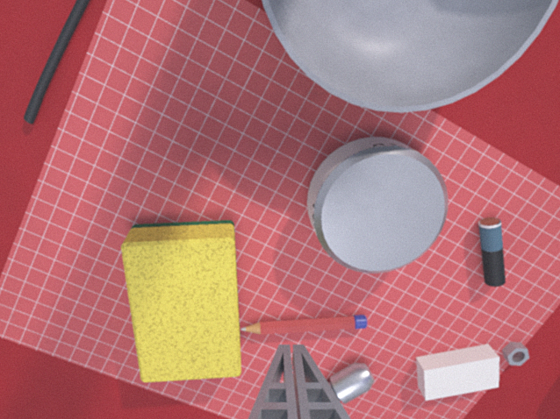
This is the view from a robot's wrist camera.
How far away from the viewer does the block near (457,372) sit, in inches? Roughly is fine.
Roughly 14 in.
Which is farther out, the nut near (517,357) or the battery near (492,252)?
The nut lies farther out.
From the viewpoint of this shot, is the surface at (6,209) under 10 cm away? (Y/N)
N
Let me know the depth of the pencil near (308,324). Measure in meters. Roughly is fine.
Roughly 0.33 m from the viewpoint.
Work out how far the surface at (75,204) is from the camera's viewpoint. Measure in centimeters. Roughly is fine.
Maybe 29 cm.
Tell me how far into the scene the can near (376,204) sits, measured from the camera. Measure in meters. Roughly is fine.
About 0.28 m from the camera.
